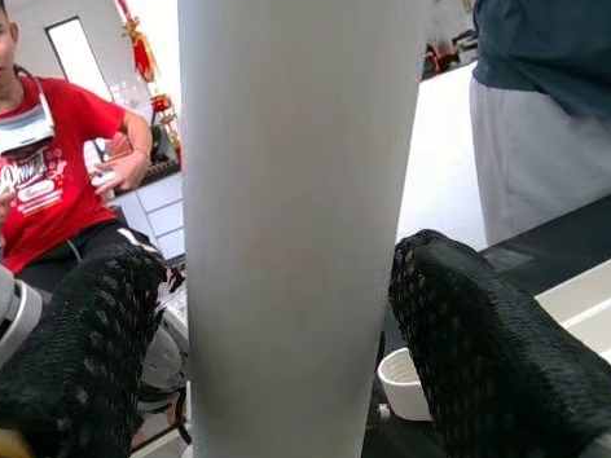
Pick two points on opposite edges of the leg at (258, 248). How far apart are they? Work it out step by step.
Physical span ≈ 3.3 cm
Opposite edges: (187, 248), (392, 248)
Span in pixels = 392 - 187 = 205 px
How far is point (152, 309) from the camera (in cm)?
8.8
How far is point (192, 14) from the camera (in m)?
0.069
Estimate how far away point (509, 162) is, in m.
0.821
